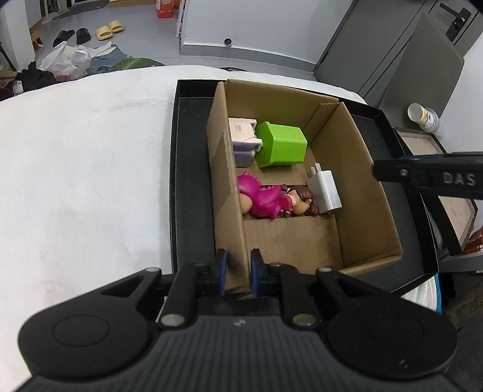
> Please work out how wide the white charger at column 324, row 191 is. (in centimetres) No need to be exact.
3 cm wide.
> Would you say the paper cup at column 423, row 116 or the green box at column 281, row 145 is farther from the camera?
I think the paper cup.
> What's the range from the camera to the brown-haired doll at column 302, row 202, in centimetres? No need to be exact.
Maybe 25 cm.
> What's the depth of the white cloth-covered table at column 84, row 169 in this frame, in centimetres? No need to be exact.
24 cm, roughly.
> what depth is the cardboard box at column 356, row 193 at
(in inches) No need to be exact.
About 9 in.
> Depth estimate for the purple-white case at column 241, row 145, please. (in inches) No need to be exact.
Close to 10 in.
